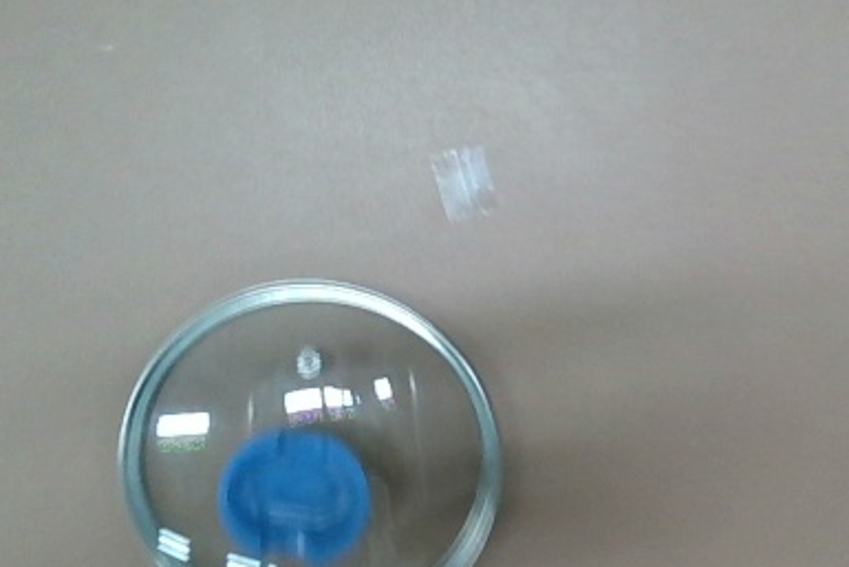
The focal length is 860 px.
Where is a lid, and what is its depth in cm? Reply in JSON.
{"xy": [314, 457], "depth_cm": 35.5}
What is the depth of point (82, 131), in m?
0.369
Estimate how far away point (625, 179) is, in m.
0.400
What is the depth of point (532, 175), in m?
0.395
